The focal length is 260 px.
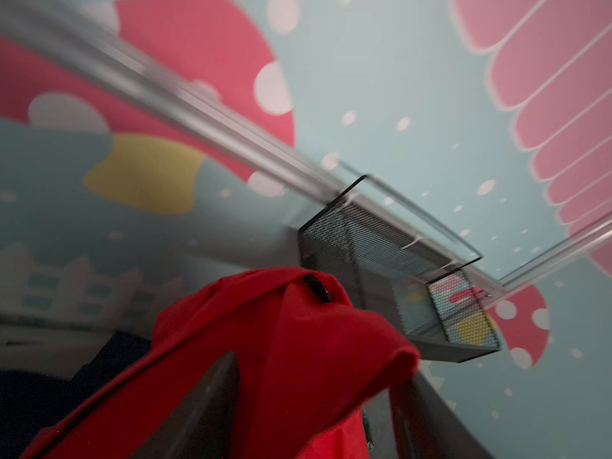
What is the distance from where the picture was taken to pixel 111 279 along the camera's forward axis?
0.380 m

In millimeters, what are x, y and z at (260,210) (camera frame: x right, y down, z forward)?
(-63, -26, 359)

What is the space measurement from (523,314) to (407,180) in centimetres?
57.7

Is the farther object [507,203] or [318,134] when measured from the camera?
[507,203]

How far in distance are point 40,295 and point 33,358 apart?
0.077 meters

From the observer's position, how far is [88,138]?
244mm

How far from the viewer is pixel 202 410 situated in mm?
72

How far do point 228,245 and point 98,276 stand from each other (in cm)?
18.2

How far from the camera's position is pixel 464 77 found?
0.967ft

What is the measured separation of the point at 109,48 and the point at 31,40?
41 mm

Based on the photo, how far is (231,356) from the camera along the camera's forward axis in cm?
9.3

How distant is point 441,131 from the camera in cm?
34.2

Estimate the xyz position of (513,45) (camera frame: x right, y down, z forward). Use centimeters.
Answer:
(23.5, -19.6, 27.9)

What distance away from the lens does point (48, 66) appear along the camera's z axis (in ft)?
0.655

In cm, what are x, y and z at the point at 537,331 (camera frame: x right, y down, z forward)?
(58.7, 24.0, 63.9)

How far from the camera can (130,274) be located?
1.255 feet

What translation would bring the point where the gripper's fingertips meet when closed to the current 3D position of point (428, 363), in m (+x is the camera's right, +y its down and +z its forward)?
(0.385, 0.349, 0.715)

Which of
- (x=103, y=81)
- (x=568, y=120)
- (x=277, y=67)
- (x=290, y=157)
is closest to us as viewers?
(x=103, y=81)

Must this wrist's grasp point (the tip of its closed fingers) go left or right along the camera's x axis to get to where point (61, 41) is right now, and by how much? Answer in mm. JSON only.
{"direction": "left", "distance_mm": 160}

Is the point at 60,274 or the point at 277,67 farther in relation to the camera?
the point at 60,274

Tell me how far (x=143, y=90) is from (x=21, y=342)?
43.1cm

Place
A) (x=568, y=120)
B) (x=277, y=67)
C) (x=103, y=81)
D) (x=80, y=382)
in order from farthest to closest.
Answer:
(x=568, y=120)
(x=80, y=382)
(x=277, y=67)
(x=103, y=81)

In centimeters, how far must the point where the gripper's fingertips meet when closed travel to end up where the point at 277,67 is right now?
24.6

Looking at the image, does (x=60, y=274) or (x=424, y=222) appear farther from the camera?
(x=424, y=222)

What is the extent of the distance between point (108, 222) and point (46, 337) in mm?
250

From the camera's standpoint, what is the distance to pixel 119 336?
40.8cm

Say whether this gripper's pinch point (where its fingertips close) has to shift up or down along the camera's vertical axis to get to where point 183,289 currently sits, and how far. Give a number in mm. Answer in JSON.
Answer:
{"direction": "down", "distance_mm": 45}
